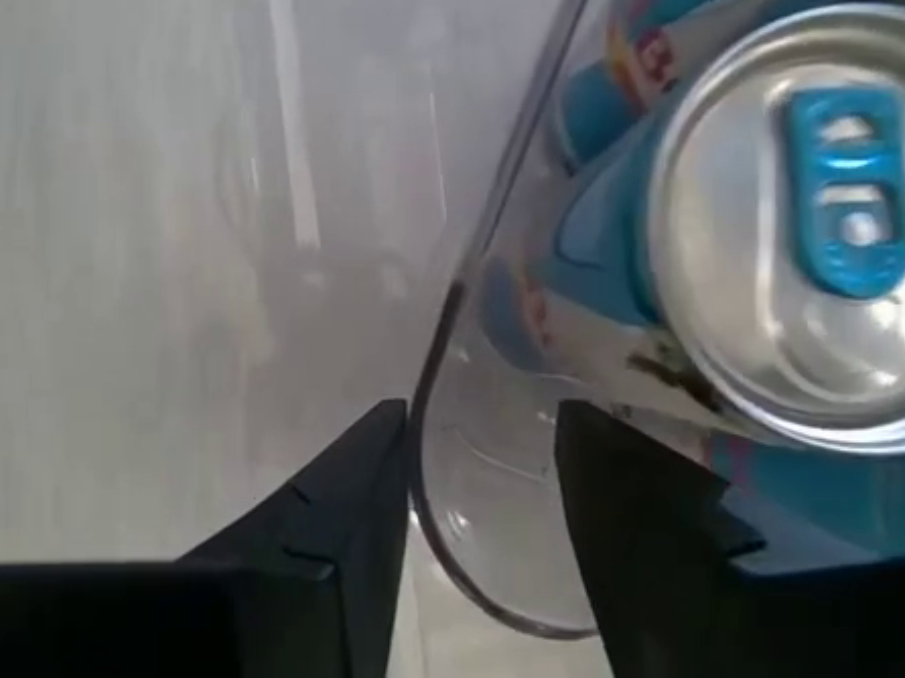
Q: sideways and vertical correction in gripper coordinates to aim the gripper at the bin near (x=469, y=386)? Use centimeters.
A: 0.2 cm right and 4.0 cm down
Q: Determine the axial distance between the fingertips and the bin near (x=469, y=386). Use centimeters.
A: 9.6 cm
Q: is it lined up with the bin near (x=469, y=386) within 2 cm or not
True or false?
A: False
